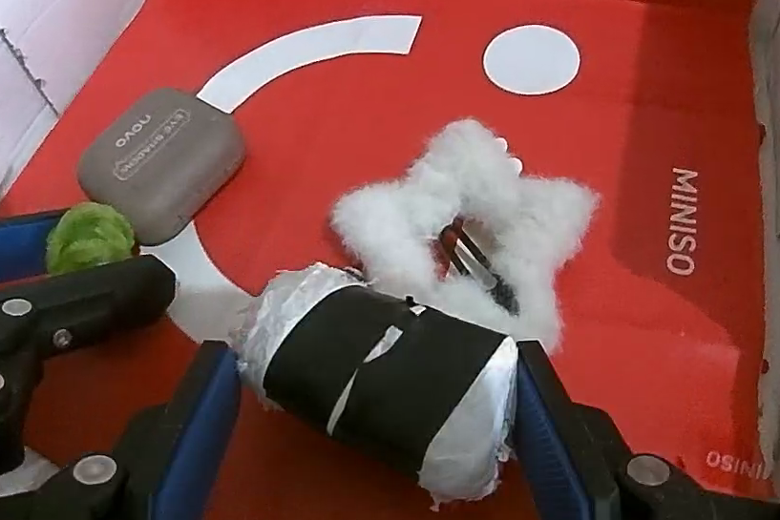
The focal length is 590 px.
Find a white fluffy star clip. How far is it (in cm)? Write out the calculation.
Location: (468, 217)
Endpoints: (370, 184), (573, 256)
Span in the image = √((573 - 370)² + (256 - 184)²) = 215 px
Physical span ≈ 5.5 cm
Distance from the camera = focal length × physical span / span in the image = 590 × 5.5 / 215 = 15.1 cm
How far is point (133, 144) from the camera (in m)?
0.17
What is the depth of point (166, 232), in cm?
16.7
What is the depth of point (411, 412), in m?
0.10
